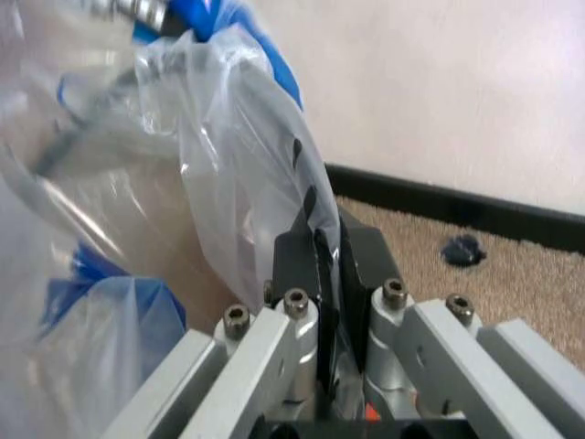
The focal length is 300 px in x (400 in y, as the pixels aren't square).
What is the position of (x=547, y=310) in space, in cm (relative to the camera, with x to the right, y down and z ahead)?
(33.9, 8.8, 38.6)

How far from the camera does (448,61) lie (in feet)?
1.19

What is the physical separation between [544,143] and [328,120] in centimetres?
28.2

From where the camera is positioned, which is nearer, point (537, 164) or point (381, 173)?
point (537, 164)

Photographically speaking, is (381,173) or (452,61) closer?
(452,61)

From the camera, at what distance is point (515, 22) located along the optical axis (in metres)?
0.32

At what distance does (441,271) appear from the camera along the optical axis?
44.1cm

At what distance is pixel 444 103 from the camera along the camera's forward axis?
0.39 metres

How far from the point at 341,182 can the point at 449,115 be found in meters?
0.19

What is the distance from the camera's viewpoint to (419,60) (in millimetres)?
377

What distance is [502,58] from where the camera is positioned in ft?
1.11

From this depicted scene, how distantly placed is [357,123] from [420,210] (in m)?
0.15

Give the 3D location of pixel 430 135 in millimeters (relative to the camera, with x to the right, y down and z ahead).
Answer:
(203, -91, 423)

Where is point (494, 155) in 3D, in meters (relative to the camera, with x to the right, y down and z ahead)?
(0.278, -0.066, 0.399)

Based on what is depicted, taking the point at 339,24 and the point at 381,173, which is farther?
the point at 381,173

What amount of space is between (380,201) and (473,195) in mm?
137

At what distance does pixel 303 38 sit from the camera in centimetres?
42.7

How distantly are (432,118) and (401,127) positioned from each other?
0.139 feet

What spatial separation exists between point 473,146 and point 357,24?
0.20 m

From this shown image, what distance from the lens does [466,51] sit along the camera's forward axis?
0.35 m

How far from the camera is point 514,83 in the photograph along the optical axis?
346 millimetres
